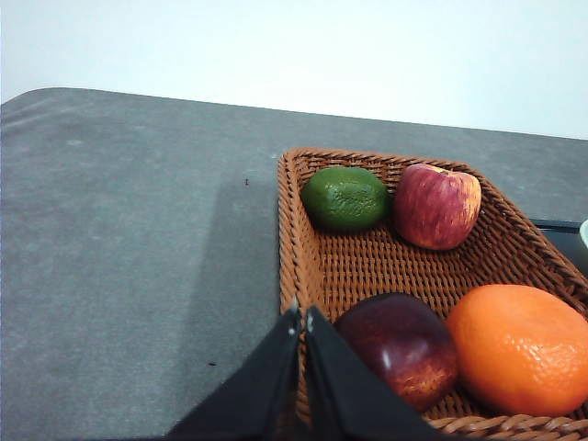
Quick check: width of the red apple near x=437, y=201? Around 2.6in
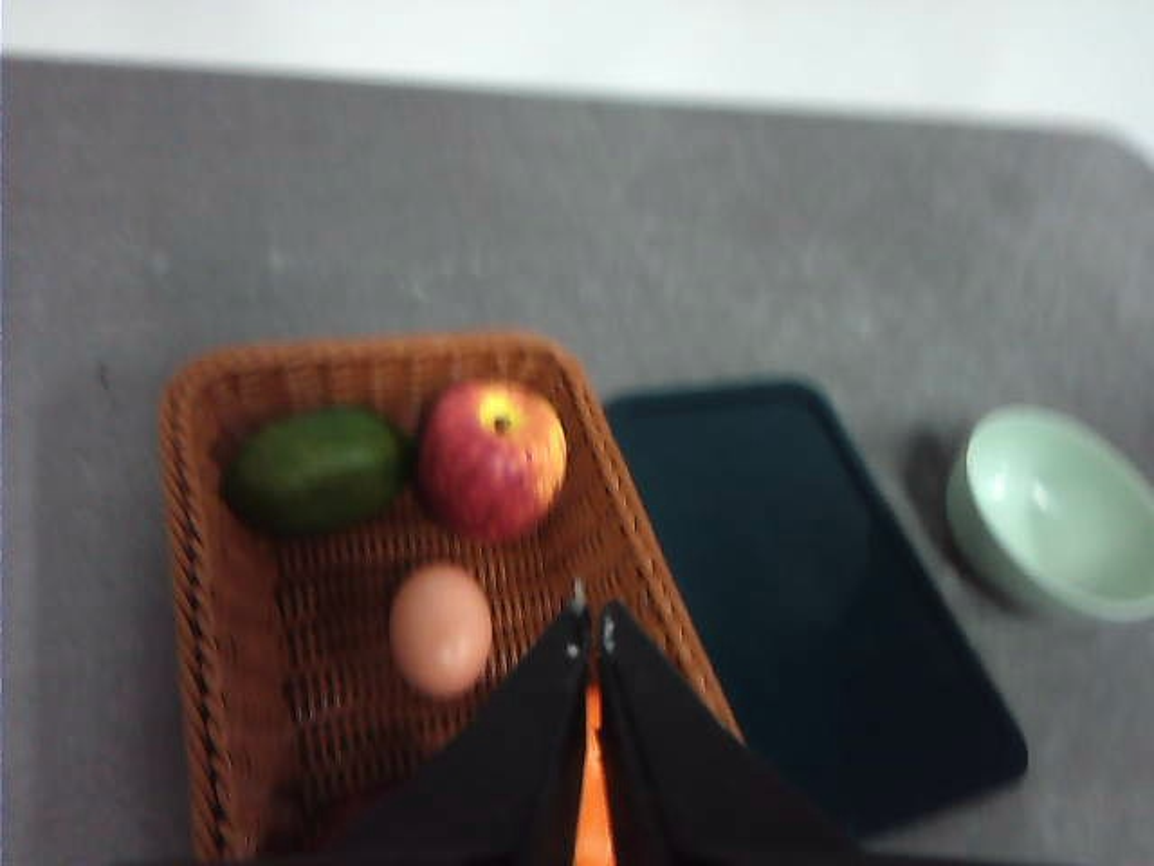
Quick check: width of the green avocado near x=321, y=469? Around 2.1in
